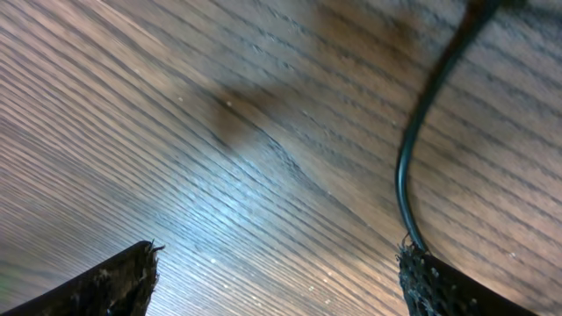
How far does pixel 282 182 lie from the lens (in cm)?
12.4

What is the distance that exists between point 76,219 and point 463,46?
195mm

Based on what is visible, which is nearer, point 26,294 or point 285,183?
point 285,183

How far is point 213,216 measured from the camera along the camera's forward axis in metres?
0.138

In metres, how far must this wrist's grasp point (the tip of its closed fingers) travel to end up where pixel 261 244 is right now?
0.049

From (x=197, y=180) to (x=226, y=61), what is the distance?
0.182 feet

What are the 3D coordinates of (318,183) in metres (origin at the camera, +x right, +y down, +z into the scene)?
(0.015, 0.011, 0.122)

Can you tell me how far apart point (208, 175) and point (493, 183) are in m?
0.117

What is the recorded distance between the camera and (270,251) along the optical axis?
14.3 cm

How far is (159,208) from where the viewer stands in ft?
0.463

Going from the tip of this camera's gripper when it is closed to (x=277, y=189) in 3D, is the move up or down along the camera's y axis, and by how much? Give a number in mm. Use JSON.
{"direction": "up", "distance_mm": 20}

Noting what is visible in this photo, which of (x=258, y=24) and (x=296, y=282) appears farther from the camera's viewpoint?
(x=296, y=282)

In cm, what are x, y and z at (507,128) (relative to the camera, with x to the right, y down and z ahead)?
(8.0, -1.1, 10.0)

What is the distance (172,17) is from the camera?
10.0 centimetres

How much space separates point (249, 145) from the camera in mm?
118

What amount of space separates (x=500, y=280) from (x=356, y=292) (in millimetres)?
67

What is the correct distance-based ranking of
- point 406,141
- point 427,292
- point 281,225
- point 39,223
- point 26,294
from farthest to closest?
point 26,294 → point 39,223 → point 281,225 → point 406,141 → point 427,292

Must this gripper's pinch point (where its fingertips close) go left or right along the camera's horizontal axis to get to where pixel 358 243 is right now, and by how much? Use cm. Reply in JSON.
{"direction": "right", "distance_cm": 3.7}

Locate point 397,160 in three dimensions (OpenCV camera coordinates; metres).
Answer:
(0.045, 0.001, 0.112)

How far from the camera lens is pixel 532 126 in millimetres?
99

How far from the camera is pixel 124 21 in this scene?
103 mm

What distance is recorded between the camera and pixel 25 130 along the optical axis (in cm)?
13.2

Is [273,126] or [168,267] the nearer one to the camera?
[273,126]

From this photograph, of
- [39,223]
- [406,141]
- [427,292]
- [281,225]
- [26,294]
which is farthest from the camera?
[26,294]

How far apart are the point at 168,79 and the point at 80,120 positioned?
0.161 ft

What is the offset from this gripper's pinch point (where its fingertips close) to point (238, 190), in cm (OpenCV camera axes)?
(-1.9, -1.9, 3.4)

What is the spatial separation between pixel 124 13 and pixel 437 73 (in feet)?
0.368
